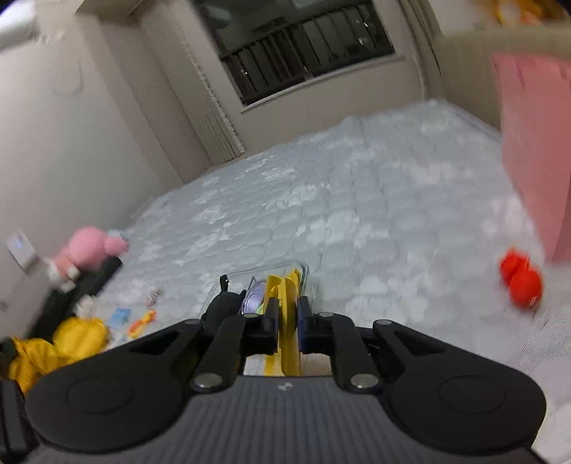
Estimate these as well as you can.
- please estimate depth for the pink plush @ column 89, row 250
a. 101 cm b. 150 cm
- a.
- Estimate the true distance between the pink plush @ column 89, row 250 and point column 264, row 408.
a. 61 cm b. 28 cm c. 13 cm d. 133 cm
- d.
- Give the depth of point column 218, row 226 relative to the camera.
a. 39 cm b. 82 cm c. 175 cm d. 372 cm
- b.
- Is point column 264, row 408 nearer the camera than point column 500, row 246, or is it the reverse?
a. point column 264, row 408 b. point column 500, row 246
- a.
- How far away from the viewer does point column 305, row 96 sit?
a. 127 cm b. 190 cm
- b.
